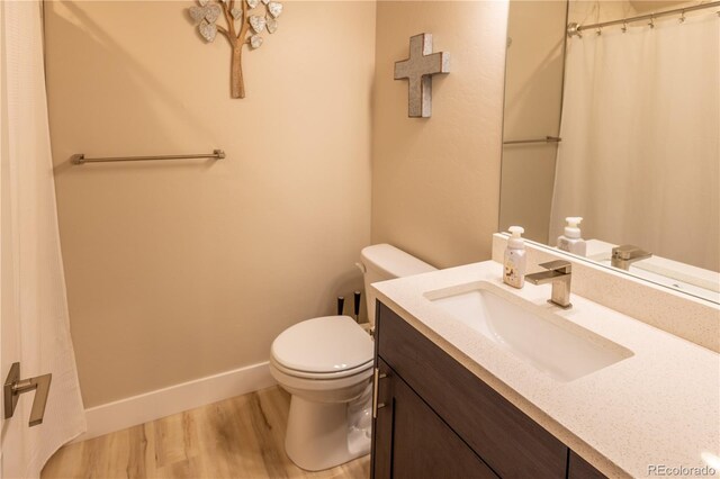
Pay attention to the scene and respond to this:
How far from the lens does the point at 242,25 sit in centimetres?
185

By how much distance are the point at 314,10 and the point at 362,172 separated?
75 centimetres

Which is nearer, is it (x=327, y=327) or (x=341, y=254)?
(x=327, y=327)

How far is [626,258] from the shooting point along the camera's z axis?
3.95 feet

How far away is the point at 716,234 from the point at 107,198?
1.93 meters

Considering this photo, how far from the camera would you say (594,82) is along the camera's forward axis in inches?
50.9

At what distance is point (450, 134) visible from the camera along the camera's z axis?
1710 millimetres

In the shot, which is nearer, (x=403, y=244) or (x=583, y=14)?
(x=583, y=14)

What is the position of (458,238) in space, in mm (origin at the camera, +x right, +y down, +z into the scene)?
(372, -2, 1734)

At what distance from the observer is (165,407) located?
204 cm

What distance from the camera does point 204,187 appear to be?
1936 millimetres

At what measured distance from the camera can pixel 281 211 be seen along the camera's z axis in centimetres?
212

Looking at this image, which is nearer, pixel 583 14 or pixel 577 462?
pixel 577 462

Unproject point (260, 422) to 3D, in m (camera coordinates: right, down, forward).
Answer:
(-0.44, 0.81, 2.02)

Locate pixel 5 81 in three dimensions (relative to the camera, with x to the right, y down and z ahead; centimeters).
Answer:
(-64, -28, 82)

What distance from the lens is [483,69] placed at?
154 centimetres

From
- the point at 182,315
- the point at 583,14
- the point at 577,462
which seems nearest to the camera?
the point at 577,462

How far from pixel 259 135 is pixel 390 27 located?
75 cm

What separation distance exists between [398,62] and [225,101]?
73 cm

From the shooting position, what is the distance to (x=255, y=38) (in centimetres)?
188

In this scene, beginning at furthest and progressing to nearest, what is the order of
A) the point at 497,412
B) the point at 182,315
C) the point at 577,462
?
the point at 182,315
the point at 497,412
the point at 577,462

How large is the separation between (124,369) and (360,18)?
1863mm

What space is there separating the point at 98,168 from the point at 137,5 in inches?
24.4
